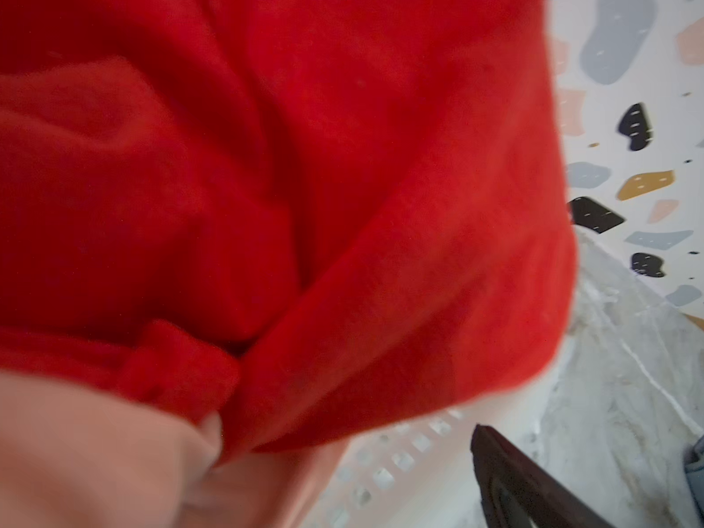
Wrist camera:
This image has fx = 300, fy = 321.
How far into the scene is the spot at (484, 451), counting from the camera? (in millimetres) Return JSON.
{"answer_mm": 87}
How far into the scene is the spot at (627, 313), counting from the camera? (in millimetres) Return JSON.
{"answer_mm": 341}
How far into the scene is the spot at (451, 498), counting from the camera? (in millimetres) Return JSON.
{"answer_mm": 218}
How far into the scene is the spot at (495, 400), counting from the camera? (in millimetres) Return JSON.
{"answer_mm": 251}
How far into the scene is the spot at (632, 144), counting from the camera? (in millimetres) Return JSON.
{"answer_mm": 275}
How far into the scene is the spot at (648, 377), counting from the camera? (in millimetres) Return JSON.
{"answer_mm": 333}
